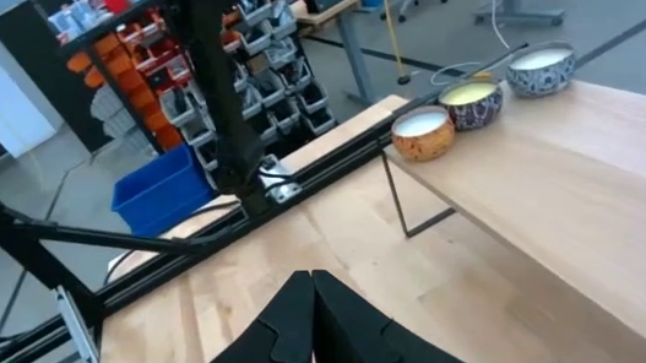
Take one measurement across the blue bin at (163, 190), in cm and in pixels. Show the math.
Actual size ≈ 50.6 cm
Edge pixels: (122, 217), (200, 171)
Apparent size = √((200 − 122)² + (217 − 171)²) = 91 px
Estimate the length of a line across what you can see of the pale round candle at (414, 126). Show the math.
Actual size ≈ 5.5 cm
Edge pixels: (394, 133), (446, 115)
Apparent size = √((446 − 394)² + (133 − 115)²) = 55 px
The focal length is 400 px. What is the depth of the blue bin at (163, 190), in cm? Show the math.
Depth = focal length × actual size ÷ apparent size = 400 × 50.6 ÷ 91 = 222.4 cm
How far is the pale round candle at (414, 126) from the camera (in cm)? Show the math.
Depth = focal length × actual size ÷ apparent size = 400 × 5.5 ÷ 55 = 40.0 cm
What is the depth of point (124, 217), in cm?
221.9
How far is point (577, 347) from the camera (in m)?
0.365
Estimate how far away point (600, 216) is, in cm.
28.9
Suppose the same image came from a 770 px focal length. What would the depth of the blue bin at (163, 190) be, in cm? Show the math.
Depth = focal length × actual size ÷ apparent size = 770 × 50.6 ÷ 91 = 428.2 cm
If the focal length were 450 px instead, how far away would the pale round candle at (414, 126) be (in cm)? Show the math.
Depth = focal length × actual size ÷ apparent size = 450 × 5.5 ÷ 55 = 45.0 cm
